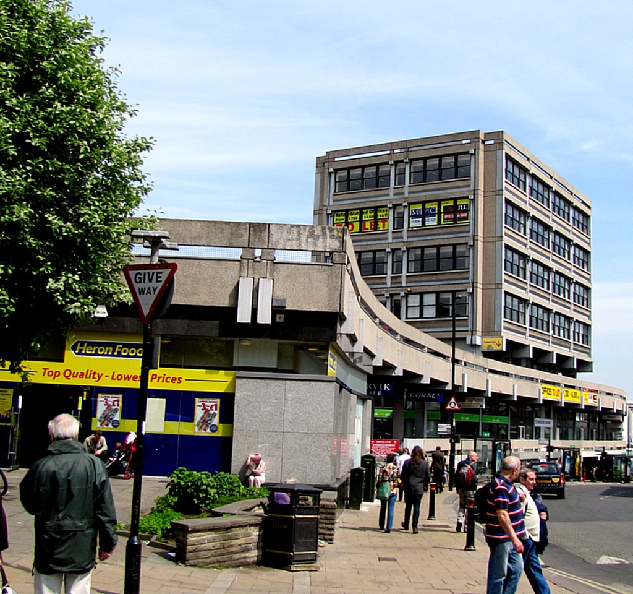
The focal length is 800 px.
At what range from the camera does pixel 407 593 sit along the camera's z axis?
10203 millimetres

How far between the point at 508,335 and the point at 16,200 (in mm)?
51166

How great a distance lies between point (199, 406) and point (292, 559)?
30.8 ft

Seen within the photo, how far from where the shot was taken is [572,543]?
17797 millimetres

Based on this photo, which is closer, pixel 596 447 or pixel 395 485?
pixel 395 485

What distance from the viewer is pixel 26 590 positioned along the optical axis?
8.42m

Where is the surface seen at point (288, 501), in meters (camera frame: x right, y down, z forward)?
(-0.38, 2.84, 11.14)

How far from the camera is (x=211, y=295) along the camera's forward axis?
2011cm

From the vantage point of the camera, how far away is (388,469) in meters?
17.9

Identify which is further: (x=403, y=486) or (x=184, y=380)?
(x=184, y=380)

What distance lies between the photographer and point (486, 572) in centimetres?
1237

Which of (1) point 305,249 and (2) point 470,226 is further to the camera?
(2) point 470,226

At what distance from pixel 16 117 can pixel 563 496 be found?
28.8 meters

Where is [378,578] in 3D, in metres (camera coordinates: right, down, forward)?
(0.85, 3.90, 11.10)

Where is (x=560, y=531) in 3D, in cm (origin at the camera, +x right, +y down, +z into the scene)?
(628, 602, 2061)

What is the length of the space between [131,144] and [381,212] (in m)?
48.5

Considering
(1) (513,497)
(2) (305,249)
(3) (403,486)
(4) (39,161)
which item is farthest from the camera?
(2) (305,249)

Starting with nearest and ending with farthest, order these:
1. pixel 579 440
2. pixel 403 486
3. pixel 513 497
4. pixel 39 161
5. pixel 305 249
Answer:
1. pixel 513 497
2. pixel 39 161
3. pixel 403 486
4. pixel 305 249
5. pixel 579 440

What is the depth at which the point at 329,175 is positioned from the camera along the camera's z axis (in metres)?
65.8

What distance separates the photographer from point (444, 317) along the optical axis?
200ft

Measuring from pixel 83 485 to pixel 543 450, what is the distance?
60213 millimetres

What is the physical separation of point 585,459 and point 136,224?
166ft

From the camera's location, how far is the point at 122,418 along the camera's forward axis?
20.3m
